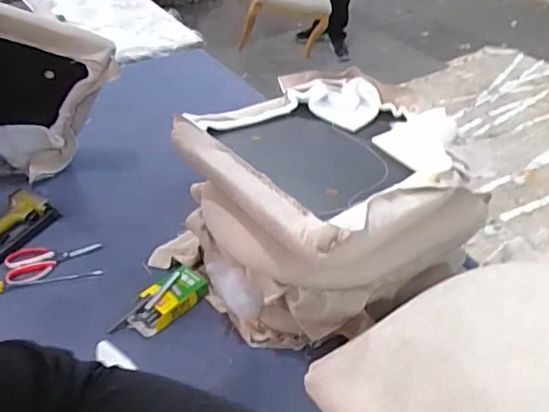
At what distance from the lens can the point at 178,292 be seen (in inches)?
42.24

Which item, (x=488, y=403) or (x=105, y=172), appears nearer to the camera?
(x=488, y=403)

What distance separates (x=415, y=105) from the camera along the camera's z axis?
3.603ft

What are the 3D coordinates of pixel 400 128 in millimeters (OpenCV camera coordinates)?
(248, -152, 1048)

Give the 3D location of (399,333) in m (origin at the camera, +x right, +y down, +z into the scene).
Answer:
(0.173, 0.176, 0.738)

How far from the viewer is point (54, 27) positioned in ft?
4.181

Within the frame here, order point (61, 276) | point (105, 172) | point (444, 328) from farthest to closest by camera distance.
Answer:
point (105, 172) → point (61, 276) → point (444, 328)

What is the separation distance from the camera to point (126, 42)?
8.182 feet

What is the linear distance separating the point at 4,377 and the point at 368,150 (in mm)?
775

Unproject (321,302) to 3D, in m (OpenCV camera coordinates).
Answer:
(0.080, 0.163, 0.908)

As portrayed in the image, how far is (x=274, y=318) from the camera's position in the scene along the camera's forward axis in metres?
1.012

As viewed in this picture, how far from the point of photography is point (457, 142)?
1.020 metres

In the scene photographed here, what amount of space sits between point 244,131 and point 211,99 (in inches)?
27.91

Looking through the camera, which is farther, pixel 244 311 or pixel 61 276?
pixel 61 276

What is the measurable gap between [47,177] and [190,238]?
491 millimetres

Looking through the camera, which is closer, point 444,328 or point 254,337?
point 444,328

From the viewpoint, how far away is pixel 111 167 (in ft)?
4.769

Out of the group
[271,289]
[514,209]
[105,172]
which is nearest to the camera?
[271,289]

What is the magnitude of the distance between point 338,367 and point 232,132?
0.519m

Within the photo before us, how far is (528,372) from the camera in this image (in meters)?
0.661

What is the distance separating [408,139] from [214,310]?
1.640ft

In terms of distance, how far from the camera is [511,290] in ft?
2.525

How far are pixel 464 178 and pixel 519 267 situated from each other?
0.210m
